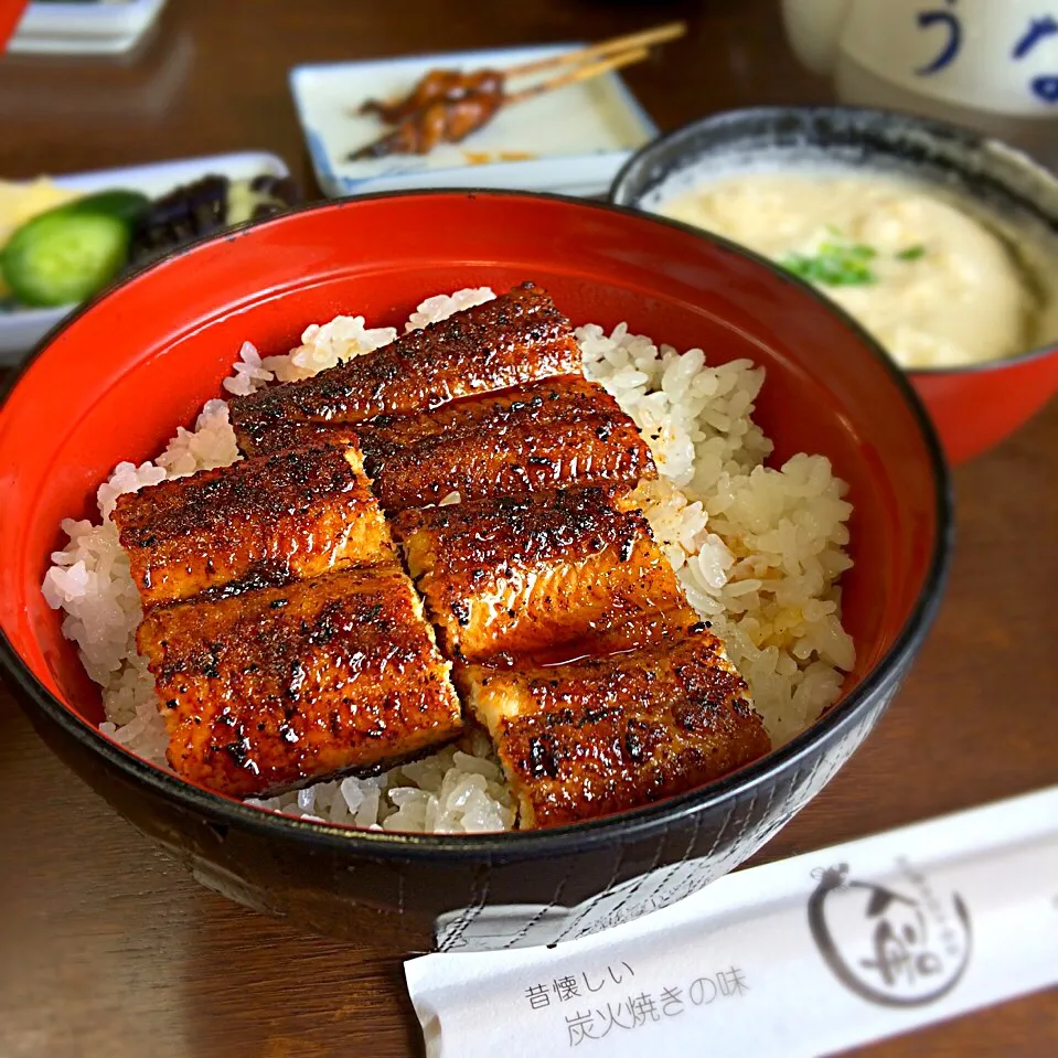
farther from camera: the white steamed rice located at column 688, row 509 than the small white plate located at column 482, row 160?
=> no
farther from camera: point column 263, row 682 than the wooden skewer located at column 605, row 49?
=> no
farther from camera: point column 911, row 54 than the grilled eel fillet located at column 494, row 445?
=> yes
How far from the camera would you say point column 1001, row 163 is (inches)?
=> 14.4 inches
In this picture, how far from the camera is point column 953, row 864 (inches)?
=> 11.4 inches
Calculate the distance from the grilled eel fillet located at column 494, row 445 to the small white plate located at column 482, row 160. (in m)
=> 0.165 meters
